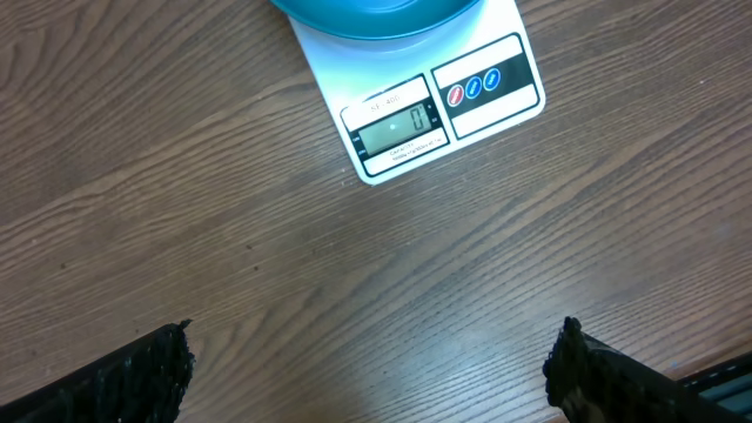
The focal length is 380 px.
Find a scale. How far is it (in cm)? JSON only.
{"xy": [427, 92], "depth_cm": 28.1}
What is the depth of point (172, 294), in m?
0.327
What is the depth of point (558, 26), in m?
0.291
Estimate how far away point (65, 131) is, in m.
0.311
